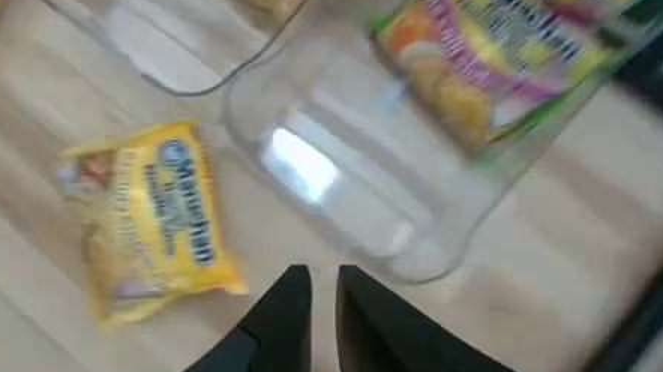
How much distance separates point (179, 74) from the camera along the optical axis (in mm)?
395

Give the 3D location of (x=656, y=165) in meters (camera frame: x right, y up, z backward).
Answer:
(0.254, 0.015, -0.412)

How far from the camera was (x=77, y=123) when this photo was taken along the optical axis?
38.3 cm

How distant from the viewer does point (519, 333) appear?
384mm

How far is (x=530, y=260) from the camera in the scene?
0.393 m

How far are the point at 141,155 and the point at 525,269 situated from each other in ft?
1.002

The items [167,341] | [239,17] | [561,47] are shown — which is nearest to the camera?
[561,47]

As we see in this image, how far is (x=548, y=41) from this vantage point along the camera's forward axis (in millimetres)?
320

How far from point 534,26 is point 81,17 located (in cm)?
35.1

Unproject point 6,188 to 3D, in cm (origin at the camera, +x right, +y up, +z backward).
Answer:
(-26.7, -0.1, -37.0)

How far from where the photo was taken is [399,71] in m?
0.409

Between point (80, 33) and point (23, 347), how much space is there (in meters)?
0.263

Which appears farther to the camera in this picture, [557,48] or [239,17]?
[239,17]

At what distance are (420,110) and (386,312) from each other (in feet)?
1.114

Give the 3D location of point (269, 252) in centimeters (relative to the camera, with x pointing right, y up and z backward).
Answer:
(-5.0, -5.3, -37.9)

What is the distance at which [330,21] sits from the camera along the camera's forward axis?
41.2 cm

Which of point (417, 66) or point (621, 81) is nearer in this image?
point (417, 66)

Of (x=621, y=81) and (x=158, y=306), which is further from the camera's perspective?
(x=621, y=81)

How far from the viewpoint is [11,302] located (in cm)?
35.6

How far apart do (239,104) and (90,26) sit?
0.481ft

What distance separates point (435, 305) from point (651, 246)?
174mm

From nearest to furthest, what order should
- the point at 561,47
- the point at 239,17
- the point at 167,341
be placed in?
1. the point at 561,47
2. the point at 167,341
3. the point at 239,17

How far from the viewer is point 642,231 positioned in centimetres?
40.3
